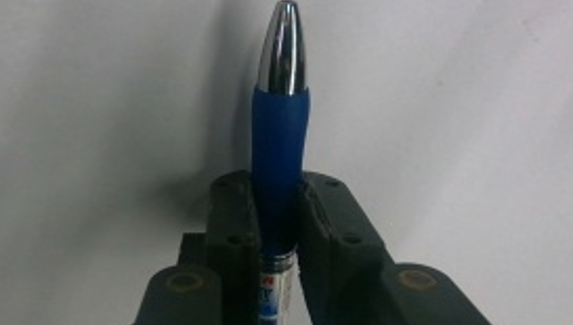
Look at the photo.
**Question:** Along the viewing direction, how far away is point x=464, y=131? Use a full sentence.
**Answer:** From the viewpoint of this photo, point x=464, y=131 is 14.8 centimeters away.

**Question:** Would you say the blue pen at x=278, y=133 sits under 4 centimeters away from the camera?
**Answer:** No.

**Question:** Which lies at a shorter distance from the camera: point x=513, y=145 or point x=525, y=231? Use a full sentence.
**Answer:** Checking point x=513, y=145 against point x=525, y=231, the one with less depth is point x=513, y=145.

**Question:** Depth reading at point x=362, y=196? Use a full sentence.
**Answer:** Measured from the camera, point x=362, y=196 is 13.9 centimeters away.

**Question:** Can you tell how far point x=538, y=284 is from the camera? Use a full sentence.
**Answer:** Seen from the camera, point x=538, y=284 lies at a depth of 20.8 centimeters.

